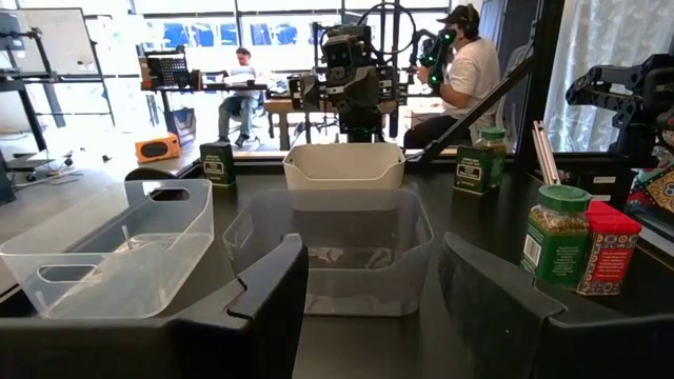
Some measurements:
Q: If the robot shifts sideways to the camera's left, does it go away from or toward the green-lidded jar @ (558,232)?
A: away from
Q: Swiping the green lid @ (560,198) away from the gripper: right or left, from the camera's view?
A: right
